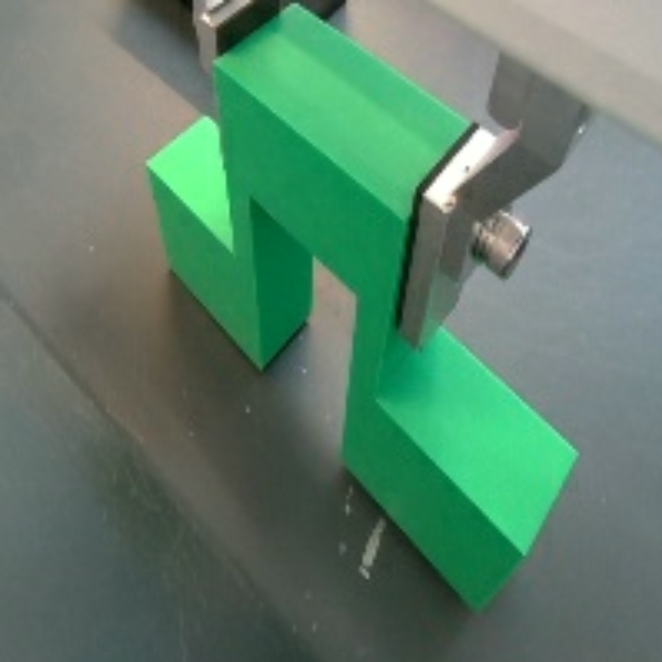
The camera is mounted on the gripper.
dark floor in frame: Yes.
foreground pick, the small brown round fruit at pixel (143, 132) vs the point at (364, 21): Not visible.
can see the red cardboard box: No.
